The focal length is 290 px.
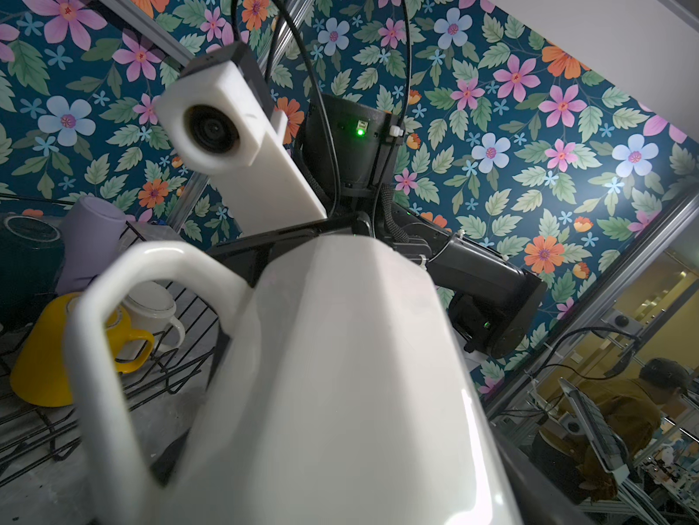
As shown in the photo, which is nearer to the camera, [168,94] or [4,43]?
[168,94]

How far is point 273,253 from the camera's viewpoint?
145mm

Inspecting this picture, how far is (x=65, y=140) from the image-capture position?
1.782 ft

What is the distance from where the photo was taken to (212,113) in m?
0.118

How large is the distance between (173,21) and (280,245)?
67.9 centimetres

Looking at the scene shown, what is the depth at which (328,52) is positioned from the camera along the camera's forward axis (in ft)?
2.611

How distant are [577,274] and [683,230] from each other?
0.715ft

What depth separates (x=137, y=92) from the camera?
0.600m

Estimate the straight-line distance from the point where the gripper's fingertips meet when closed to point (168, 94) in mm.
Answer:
132

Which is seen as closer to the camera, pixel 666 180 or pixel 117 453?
pixel 117 453

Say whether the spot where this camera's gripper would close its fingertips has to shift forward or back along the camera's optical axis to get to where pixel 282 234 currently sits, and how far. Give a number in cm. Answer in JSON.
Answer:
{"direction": "forward", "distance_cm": 6.1}

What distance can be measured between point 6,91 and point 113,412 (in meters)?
0.673

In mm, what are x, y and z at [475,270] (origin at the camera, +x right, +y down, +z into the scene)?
(137, 8, 322)

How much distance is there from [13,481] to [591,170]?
1.069 metres

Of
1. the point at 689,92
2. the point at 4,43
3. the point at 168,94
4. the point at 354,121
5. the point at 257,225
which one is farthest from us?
the point at 689,92

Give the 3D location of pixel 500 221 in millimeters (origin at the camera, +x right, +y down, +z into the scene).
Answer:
(380, -97, 747)

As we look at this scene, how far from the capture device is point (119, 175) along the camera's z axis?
0.674m

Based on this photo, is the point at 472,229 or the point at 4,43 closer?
the point at 4,43

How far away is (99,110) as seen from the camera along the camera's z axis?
56.2cm

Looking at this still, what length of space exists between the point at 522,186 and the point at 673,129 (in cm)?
31.3

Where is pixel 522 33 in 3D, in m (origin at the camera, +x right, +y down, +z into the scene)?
(0.409, -0.507, 0.708)

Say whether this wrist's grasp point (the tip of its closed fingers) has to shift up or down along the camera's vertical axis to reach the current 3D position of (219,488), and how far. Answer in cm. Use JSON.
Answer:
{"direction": "up", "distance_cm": 1.9}

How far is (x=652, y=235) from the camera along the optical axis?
672mm

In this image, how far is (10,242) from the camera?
1.004ft

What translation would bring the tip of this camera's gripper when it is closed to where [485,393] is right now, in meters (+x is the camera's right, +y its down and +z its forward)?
(0.367, 0.278, 0.698)

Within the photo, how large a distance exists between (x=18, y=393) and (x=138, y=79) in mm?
561

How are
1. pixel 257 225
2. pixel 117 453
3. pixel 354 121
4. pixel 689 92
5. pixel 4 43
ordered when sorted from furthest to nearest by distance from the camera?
pixel 689 92, pixel 4 43, pixel 354 121, pixel 257 225, pixel 117 453
